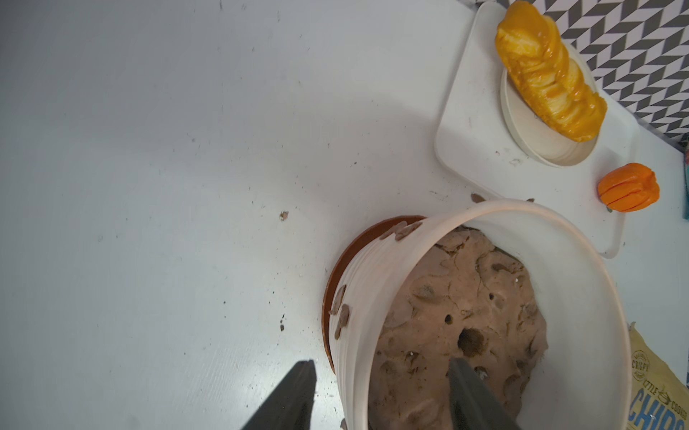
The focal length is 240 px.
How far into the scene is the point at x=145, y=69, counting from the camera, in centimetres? 25.1
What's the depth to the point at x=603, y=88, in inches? 16.8
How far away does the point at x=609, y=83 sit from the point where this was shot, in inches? 16.4
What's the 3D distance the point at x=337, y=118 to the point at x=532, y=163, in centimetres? 30.6
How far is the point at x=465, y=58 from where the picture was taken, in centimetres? 35.6
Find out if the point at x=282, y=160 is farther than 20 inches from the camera no
